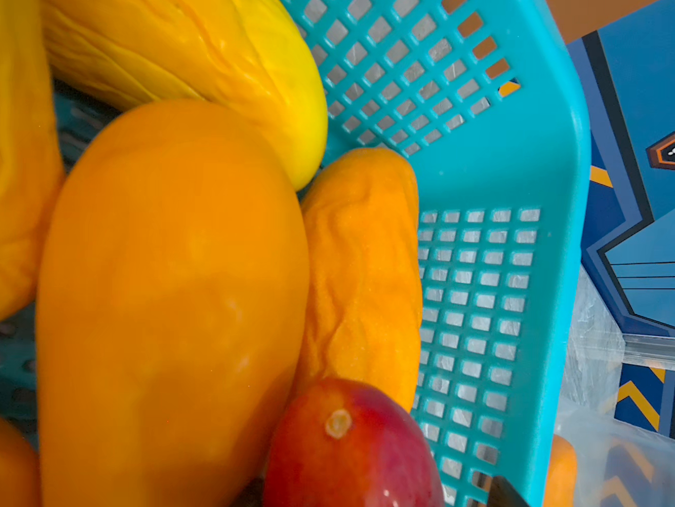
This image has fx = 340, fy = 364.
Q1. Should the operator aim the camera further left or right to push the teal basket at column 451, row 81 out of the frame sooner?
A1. left

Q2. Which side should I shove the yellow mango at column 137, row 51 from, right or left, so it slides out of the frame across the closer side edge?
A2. right

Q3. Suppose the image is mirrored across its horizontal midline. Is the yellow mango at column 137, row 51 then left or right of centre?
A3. left

